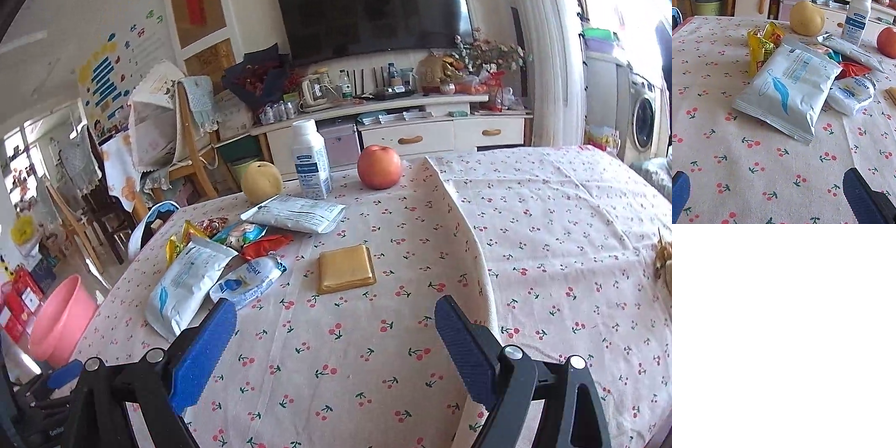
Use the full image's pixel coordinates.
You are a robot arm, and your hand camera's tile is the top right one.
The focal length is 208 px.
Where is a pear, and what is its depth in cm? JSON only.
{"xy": [807, 17], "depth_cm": 40.2}
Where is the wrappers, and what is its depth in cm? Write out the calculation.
Pixel: (789, 88)
Edge pixels: (760, 69), (824, 101)
Size in the image = √((824 − 760)² + (101 − 69)²) = 72 px
Actual size ≈ 8.4 cm
Depth = focal length × actual size ÷ size in the image = 208 × 8.4 ÷ 72 = 24.3 cm
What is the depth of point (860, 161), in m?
0.200
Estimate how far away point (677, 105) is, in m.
0.232
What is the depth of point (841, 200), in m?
0.166
